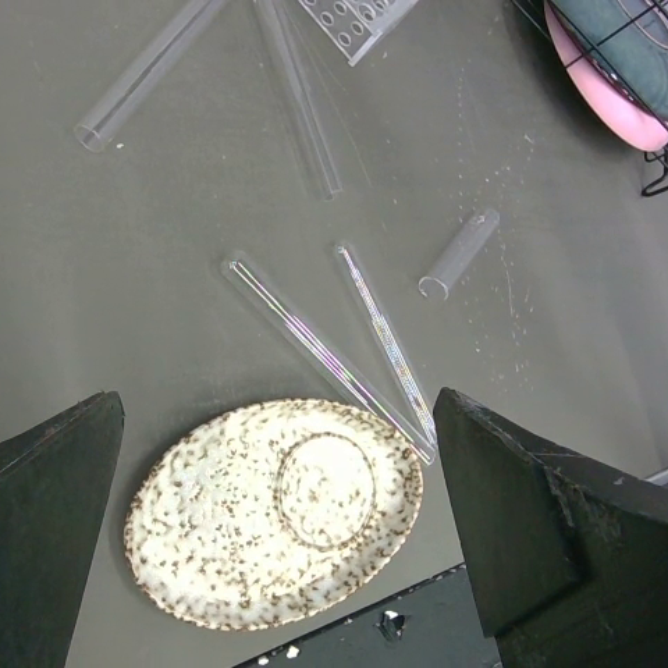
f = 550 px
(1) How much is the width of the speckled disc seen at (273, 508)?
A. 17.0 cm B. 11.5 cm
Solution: B. 11.5 cm
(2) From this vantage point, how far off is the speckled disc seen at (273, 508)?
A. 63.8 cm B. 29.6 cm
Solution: B. 29.6 cm
